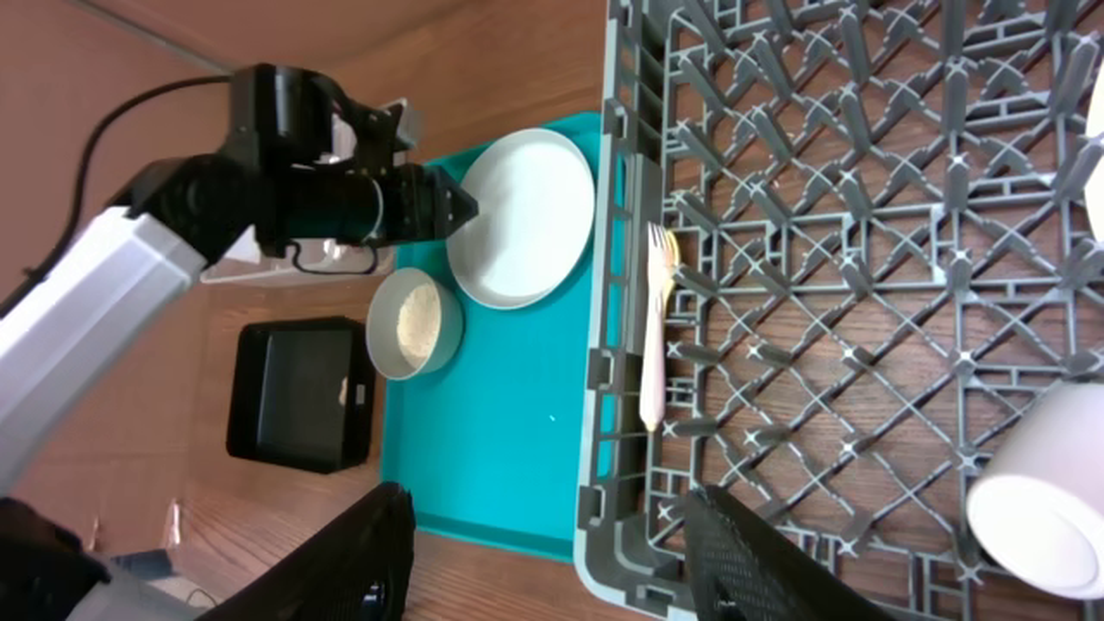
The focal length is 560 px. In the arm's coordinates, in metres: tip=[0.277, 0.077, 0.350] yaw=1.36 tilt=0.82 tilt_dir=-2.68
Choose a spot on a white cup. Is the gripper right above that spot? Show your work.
White cup: at (1037, 492)
Where the gripper would land: (831, 438)
Offset right in the picture ≈ 0.093 m
Offset up in the picture ≈ -0.016 m
Picture right, in the arm's axes = (cos(yaw), sin(yaw)) = (cos(1.36), sin(1.36)) = (0.209, 0.978)
Picture up, in the arm's axes = (-sin(yaw), cos(yaw)) = (-0.978, 0.209)
Move = offset right · picture right + offset up · picture up = 0.093 · (0.209, 0.978) + (-0.016) · (-0.978, 0.209) = (0.035, 0.088) m
New position = tip + move = (0.277, 0.077) + (0.035, 0.088) = (0.312, 0.165) m
Length of the move = √(0.035² + 0.088²) = 0.095 m
Lined up (within 0.02 m)? 0.095 ≥ 0.02, so no
